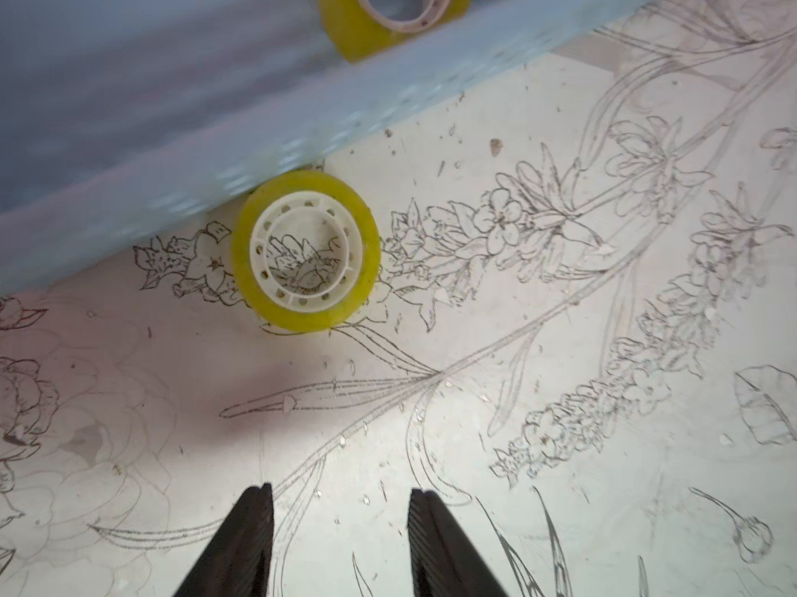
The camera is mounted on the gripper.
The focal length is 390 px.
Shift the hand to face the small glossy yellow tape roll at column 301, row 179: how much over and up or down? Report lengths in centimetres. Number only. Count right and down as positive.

-1.4, -6.0

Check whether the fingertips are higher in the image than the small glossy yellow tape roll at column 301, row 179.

no

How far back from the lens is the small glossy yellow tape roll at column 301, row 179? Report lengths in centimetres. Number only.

13.2

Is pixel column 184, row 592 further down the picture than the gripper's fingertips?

yes

